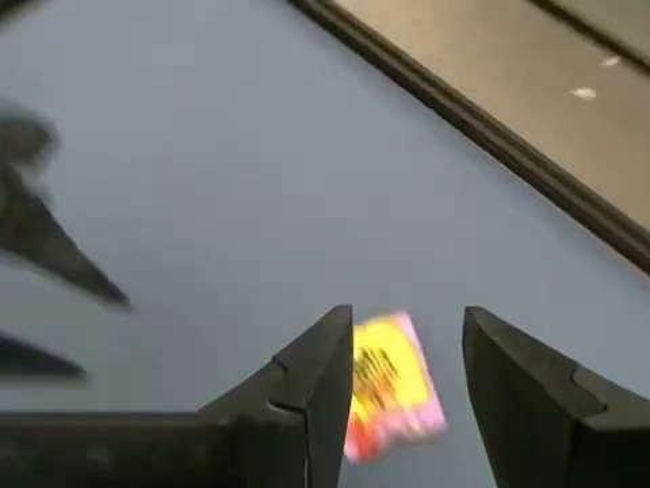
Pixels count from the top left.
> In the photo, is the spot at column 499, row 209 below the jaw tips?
no
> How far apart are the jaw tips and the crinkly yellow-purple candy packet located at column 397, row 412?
approx. 224 millimeters
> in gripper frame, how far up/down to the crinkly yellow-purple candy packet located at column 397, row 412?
down by 164 millimeters
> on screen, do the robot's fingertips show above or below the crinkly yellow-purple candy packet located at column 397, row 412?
above
